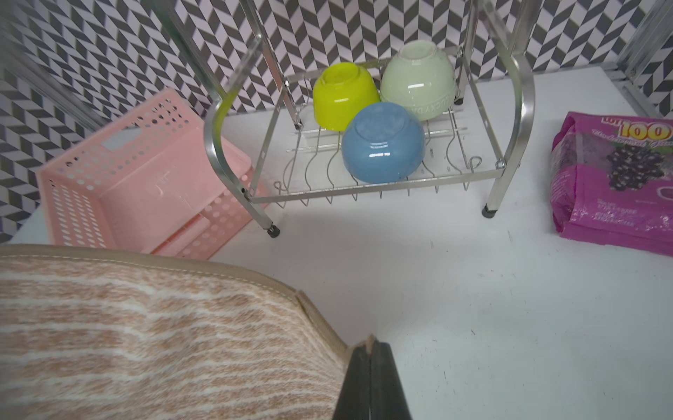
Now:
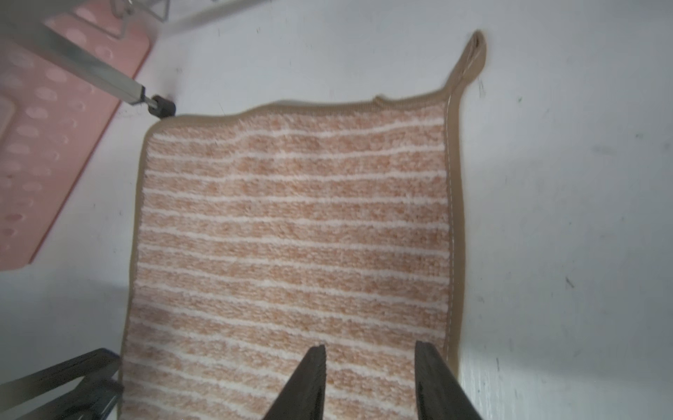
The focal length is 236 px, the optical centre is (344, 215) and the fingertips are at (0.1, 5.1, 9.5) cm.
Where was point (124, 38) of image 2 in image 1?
[256, 195]
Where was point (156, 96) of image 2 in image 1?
[273, 226]
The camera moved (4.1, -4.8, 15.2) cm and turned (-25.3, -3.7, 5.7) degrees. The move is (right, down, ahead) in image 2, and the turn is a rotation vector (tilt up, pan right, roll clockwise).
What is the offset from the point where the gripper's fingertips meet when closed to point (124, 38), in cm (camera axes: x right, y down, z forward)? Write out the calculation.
Same point in image 1: (256, 195)
Lens distortion: small
Without the rotation = (256, 195) rotated by (25.3, 3.7, -5.7) degrees = (255, 90)
Shift in x = 255 - 124 = 131 px
Pixels from centre = 255 - 344 = -89 px
Depth = (focal length × move right - pixels from centre × move ahead) / shift = (236 × 4.1 - (-89) × 15.2) / 131 = (967.6 - (-1352.8)) / 131 = 2320.4 / 131 = 17.7 cm
Right of the camera ≈ -16.6 cm
Down from the camera ≈ -12.5 cm
From the fingertips = (right, down, depth) - fingertips = (-16.6, -12.5, 17.7) - (0.1, 5.1, 9.5) = (-16.7, -17.6, 8.2) cm
Would closing now pinch that exact spot? no
